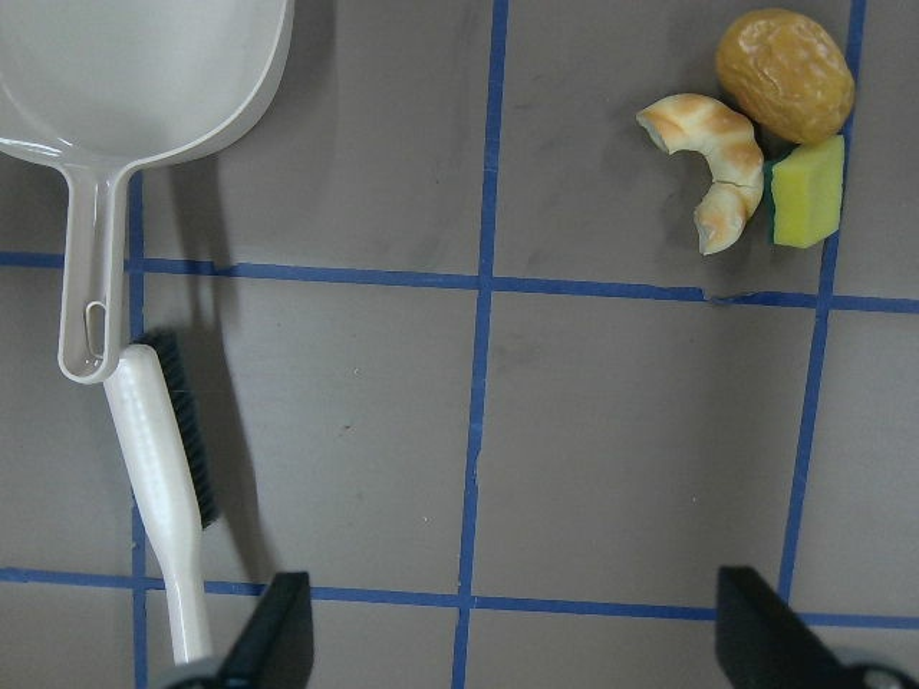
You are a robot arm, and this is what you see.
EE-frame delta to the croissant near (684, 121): right by 4.9 inches; up by 6.8 inches; forward by 11.1 inches
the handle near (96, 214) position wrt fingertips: left by 9.1 inches; up by 4.4 inches; forward by 9.6 inches
